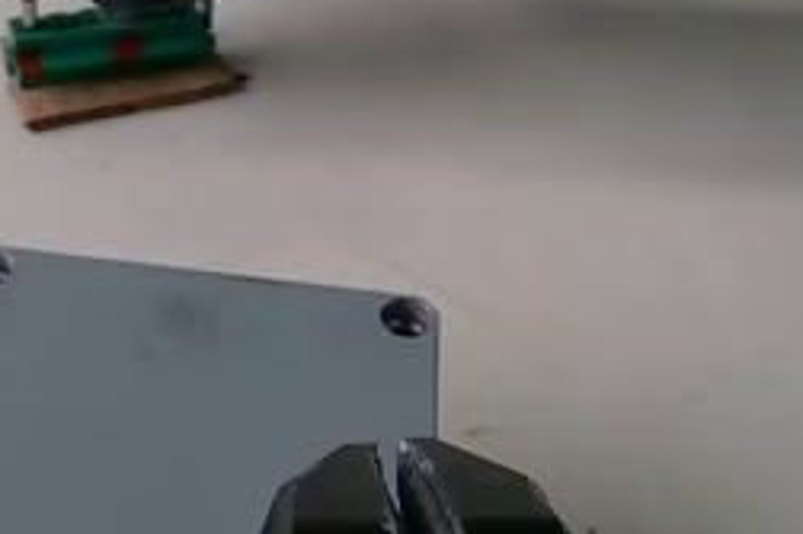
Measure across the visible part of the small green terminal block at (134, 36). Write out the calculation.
Physical size ≈ 4.5 cm
Edge pixels: (7, 36), (212, 36)
Apparent size = 212 − 7 = 205 px
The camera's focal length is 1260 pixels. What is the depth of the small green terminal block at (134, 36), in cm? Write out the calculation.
Depth = focal length × physical size ÷ apparent size = 1260 × 4.5 ÷ 205 = 27.7 cm
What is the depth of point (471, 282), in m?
0.256
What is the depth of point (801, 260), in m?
0.267
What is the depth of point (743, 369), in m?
0.248
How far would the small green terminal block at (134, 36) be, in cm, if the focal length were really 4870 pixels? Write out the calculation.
Depth = focal length × physical size ÷ apparent size = 4870 × 4.5 ÷ 205 = 106.9 cm
